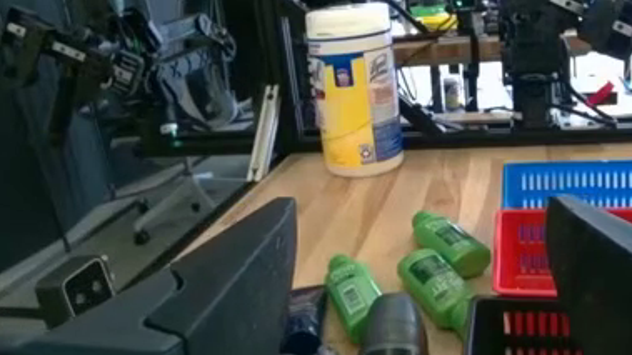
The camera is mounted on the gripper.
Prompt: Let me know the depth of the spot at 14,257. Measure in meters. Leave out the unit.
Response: 2.827

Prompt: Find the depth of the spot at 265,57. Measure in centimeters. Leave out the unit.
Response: 84.5

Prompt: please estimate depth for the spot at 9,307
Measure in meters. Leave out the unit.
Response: 2.720

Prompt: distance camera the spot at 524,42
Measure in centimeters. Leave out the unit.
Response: 67.4

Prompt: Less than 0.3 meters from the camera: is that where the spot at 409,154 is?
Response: nope

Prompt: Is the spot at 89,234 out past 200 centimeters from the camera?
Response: yep

